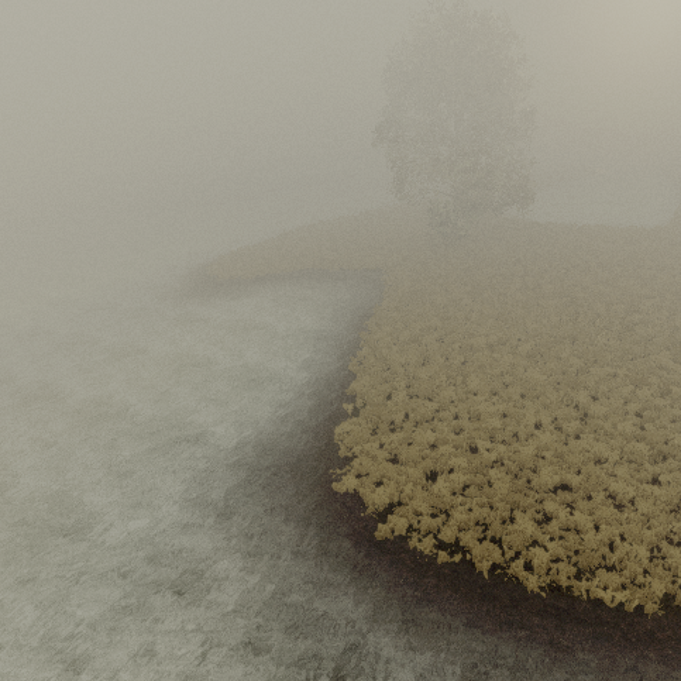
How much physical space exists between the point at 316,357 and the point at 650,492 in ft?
52.3

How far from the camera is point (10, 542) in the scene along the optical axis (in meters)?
15.3

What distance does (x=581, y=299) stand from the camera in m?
25.1

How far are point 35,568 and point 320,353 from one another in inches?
574

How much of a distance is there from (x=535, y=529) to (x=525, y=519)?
498mm

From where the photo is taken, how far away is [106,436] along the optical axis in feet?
66.0

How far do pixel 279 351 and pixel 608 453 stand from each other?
16.9 m

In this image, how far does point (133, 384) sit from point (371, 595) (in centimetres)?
1789

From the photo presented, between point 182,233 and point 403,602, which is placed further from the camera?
point 182,233

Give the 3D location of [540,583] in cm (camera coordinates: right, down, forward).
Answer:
(505, 610, 1081)

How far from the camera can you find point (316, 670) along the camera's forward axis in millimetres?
10005

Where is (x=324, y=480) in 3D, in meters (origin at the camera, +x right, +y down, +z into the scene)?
(-0.49, 4.80, 15.39)

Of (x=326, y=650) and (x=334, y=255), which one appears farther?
(x=334, y=255)

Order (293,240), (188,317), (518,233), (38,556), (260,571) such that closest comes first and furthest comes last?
1. (260,571)
2. (38,556)
3. (188,317)
4. (518,233)
5. (293,240)

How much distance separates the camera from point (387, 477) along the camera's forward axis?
48.5 feet

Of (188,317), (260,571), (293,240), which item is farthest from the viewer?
(293,240)

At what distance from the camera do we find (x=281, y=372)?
2313 centimetres

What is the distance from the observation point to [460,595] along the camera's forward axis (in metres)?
10.9

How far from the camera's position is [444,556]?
38.6 feet

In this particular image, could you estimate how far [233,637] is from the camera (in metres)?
11.0

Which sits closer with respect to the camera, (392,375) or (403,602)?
(403,602)
